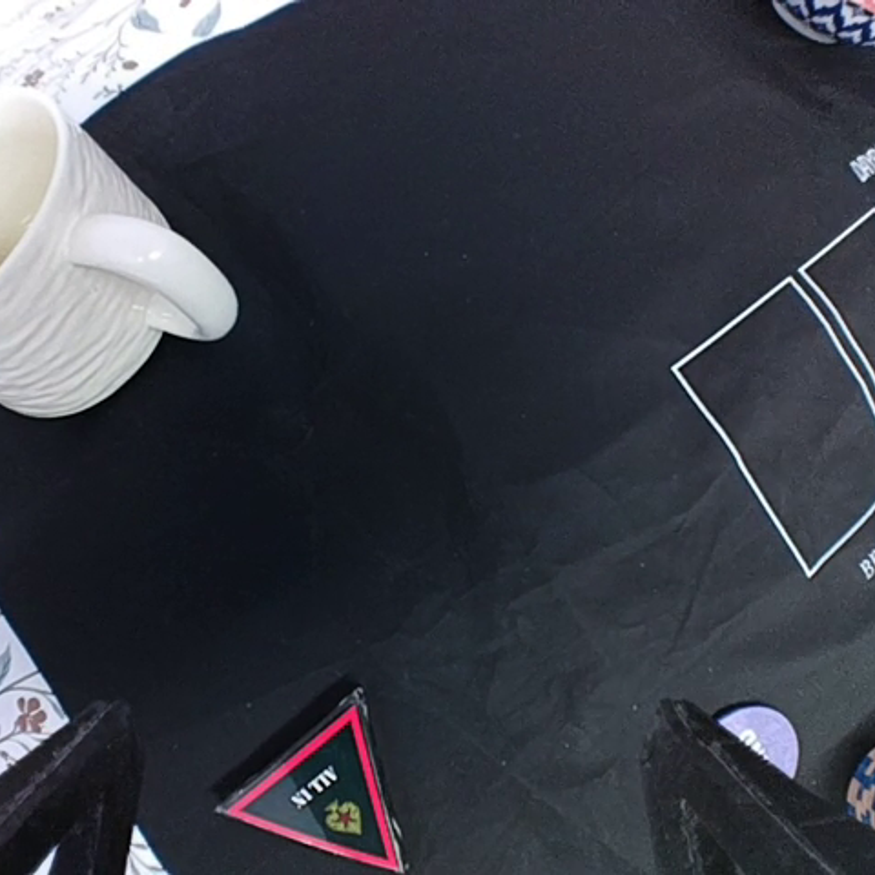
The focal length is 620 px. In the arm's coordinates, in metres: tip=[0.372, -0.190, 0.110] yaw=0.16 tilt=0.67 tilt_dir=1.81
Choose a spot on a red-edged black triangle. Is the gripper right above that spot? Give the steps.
Red-edged black triangle: at (316, 797)
Going straight down, the gripper lands at: (411, 659)
Gap right in the image ≈ -0.031 m
Gap up in the image ≈ -0.048 m
Image right, in the arm's axes = (cos(yaw), sin(yaw)) = (cos(0.16), sin(0.16)) = (0.987, 0.159)
Image up, in the arm's axes = (-sin(yaw), cos(yaw)) = (-0.159, 0.987)
Move = gap right · image right + gap up · image up = -0.031 · (0.987, 0.159) + (-0.048) · (-0.159, 0.987) = (-0.023, -0.052) m
New position = tip + move = (0.372, -0.190) + (-0.023, -0.052) = (0.349, -0.242) m
Distance to move = √((-0.023)² + (-0.052)²) = 0.057 m
Lined up (within 0.02 m)? 0.057 ≥ 0.02, so no
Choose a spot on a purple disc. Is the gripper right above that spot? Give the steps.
Purple disc: at (762, 728)
Going straight down, the gripper lands at: (411, 659)
Gap right in the image ≈ 0.127 m
Gap up in the image ≈ -0.035 m
Image right, in the arm's axes = (cos(yaw), sin(yaw)) = (cos(0.16), sin(0.16)) = (0.987, 0.159)
Image up, in the arm's axes = (-sin(yaw), cos(yaw)) = (-0.159, 0.987)
Move = gap right · image right + gap up · image up = 0.127 · (0.987, 0.159) + (-0.035) · (-0.159, 0.987) = (0.131, -0.014) m
New position = tip + move = (0.372, -0.190) + (0.131, -0.014) = (0.503, -0.204) m
Distance to move = √(0.131² + (-0.014)²) = 0.132 m
Lined up (within 0.02 m)? 0.132 ≥ 0.02, so no
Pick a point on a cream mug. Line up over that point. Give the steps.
Cream mug: at (20, 265)
Going straight down, the gripper lands at: (411, 659)
Gap right in the image ≈ -0.102 m
Gap up in the image ≈ 0.106 m
Image right, in the arm's axes = (cos(yaw), sin(yaw)) = (cos(0.16), sin(0.16)) = (0.987, 0.159)
Image up, in the arm's axes = (-sin(yaw), cos(yaw)) = (-0.159, 0.987)
Move = gap right · image right + gap up · image up = -0.102 · (0.987, 0.159) + 0.106 · (-0.159, 0.987) = (-0.118, 0.088) m
New position = tip + move = (0.372, -0.190) + (-0.118, 0.088) = (0.254, -0.102) m
Distance to move = √((-0.118)² + 0.088²) = 0.147 m
Already lined up (within 0.02 m)? 0.147 ≥ 0.02, so no
